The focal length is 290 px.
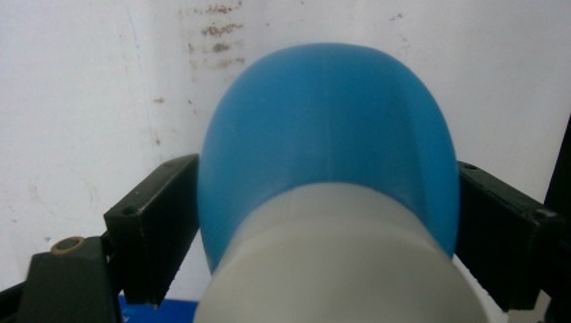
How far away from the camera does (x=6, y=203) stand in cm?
25.4

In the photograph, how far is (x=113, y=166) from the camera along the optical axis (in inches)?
9.22

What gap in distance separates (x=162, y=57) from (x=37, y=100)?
0.354 feet

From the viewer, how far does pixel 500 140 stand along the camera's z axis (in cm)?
20.5

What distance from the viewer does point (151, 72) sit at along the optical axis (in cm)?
20.9

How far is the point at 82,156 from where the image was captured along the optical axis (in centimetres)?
23.4

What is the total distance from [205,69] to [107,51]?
0.072m

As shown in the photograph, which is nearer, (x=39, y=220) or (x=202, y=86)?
(x=202, y=86)

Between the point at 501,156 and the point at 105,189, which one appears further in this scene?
the point at 105,189

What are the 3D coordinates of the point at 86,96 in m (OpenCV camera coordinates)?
(-0.150, -0.049, 0.218)

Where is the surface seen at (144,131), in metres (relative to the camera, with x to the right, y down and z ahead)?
(-0.108, -0.023, 0.223)

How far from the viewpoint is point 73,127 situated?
8.92 inches

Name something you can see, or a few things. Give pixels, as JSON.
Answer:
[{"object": "blue bottle", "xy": [326, 135]}]

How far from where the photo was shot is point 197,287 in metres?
0.264

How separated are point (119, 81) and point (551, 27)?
291 millimetres

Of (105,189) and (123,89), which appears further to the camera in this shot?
(105,189)

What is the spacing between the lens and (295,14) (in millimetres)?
190

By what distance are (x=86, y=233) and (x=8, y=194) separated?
2.85 inches
